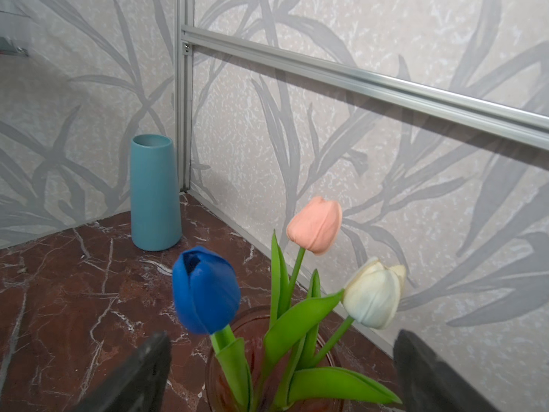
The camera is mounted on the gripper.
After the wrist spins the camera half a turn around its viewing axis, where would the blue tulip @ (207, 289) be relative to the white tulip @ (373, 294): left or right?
right
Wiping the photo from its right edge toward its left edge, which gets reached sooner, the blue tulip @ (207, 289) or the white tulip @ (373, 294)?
the white tulip
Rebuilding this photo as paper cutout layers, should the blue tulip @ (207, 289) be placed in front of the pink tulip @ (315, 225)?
yes
